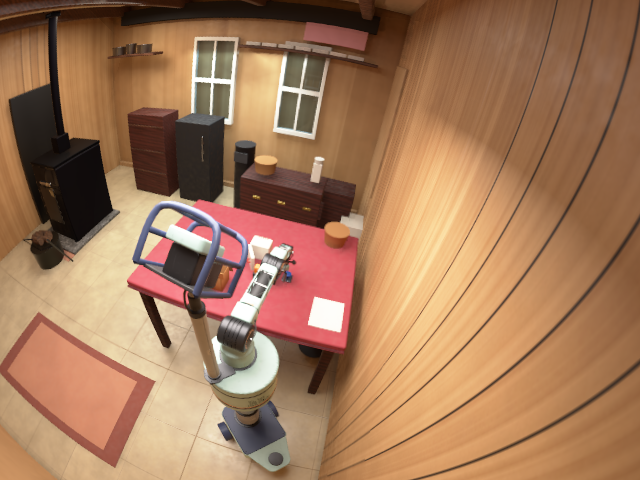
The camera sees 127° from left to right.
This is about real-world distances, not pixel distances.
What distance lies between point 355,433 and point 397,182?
1498 mm

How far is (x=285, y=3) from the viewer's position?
8.559 feet

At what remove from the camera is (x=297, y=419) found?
1.962 m

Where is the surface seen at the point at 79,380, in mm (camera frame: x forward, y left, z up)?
(1660, 2075, -1212)

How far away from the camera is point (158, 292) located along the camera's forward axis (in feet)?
5.302

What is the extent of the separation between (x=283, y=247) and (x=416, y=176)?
829 millimetres

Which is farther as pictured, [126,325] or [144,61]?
[144,61]

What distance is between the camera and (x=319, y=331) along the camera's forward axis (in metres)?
1.642

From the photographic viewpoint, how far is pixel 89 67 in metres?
2.918

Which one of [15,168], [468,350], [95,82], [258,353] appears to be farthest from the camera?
[95,82]

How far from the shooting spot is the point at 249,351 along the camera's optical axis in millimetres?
1107

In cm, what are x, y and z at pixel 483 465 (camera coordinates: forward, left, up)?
(33.1, -28.1, -38.8)

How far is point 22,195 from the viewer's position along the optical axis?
2445 mm

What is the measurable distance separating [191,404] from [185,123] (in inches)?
126.94

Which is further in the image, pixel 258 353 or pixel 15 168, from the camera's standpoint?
pixel 15 168

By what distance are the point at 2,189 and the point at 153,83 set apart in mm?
2811

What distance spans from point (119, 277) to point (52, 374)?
133.6 cm

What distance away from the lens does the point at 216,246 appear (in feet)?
1.907

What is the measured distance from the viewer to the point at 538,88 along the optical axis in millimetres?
420

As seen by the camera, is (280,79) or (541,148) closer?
(541,148)

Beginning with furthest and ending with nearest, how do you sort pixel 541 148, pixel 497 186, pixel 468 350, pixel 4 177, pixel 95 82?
pixel 95 82, pixel 4 177, pixel 497 186, pixel 468 350, pixel 541 148

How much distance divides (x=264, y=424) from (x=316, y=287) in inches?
41.22

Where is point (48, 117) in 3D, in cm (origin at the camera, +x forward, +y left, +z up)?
(248.6, 380.2, 171.6)
